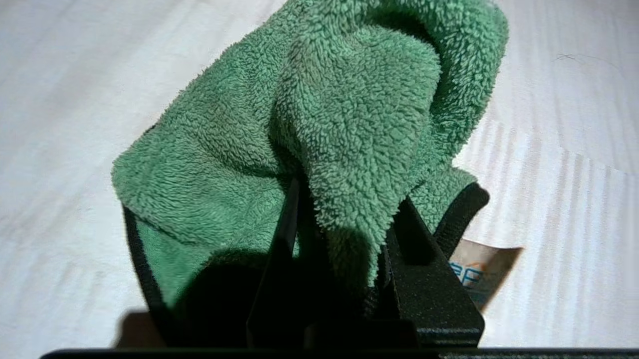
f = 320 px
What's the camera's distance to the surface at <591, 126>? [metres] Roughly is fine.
0.19 m

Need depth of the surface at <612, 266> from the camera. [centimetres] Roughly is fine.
16 cm

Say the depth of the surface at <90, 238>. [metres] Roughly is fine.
0.12 m

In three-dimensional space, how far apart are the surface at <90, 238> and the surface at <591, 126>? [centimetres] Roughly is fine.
27 cm

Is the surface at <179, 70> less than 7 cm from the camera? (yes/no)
No

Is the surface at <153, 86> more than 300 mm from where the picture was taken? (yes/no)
No

